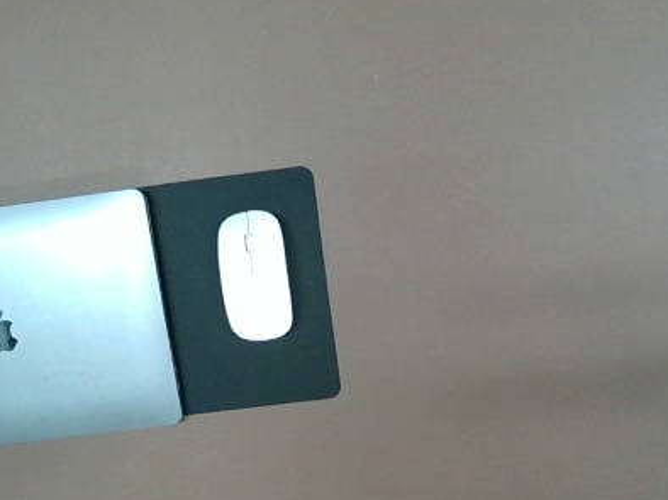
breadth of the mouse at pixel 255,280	5.9 cm
